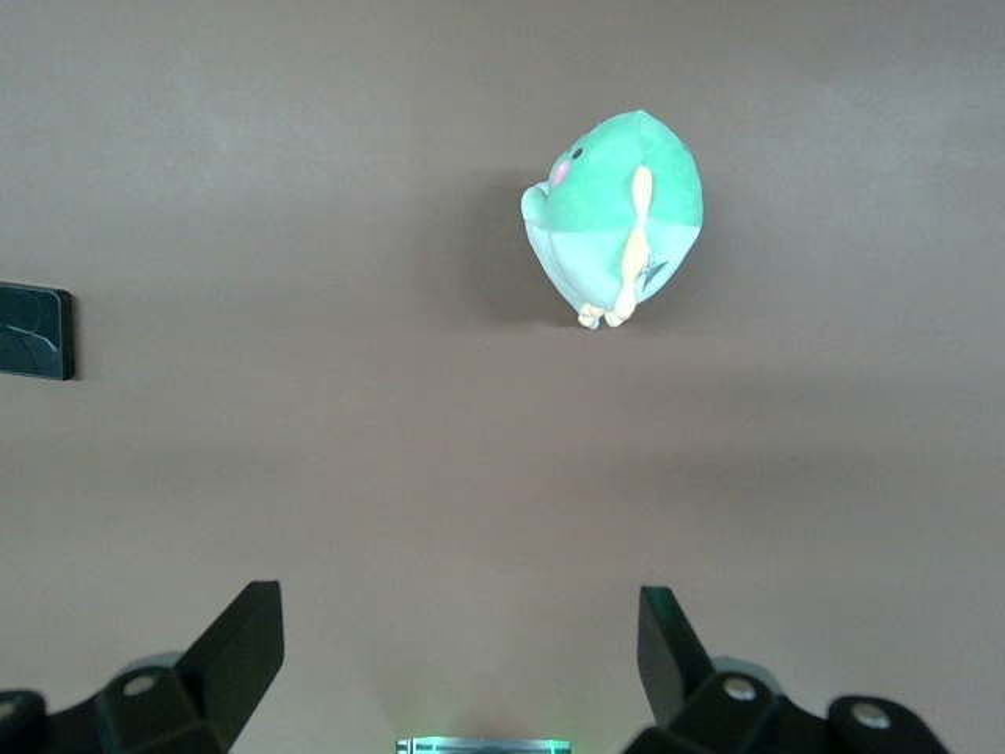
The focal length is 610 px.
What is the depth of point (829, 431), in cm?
59.2
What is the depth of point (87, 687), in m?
0.652
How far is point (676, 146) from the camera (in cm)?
38.2
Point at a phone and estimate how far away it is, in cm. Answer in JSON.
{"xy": [36, 332], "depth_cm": 55.2}
